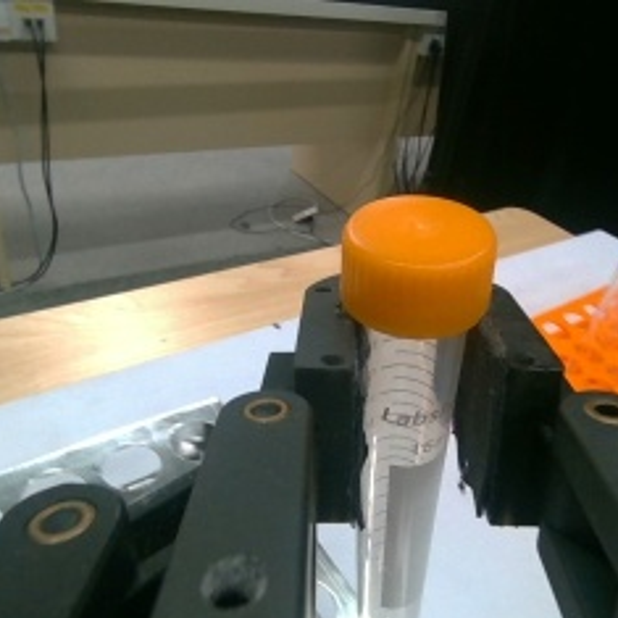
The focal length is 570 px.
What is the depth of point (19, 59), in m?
1.213
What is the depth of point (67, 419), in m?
0.289
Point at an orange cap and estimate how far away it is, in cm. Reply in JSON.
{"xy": [419, 240], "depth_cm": 8.7}
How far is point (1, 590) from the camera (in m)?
0.049
